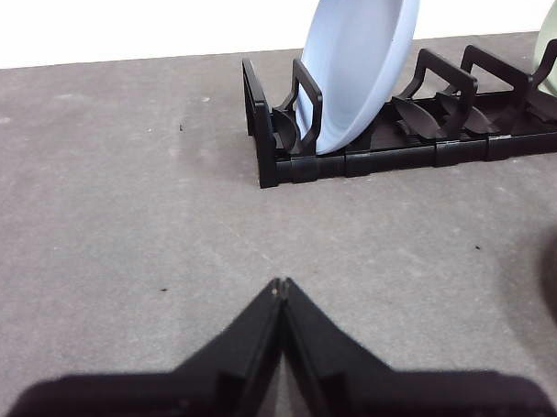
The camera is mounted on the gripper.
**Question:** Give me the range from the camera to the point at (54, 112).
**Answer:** 50.4 cm

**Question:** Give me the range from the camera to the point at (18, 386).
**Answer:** 22.0 cm

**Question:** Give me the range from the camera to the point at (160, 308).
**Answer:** 25.9 cm

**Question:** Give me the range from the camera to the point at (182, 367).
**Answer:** 8.1 cm

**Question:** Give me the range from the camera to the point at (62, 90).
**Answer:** 56.1 cm

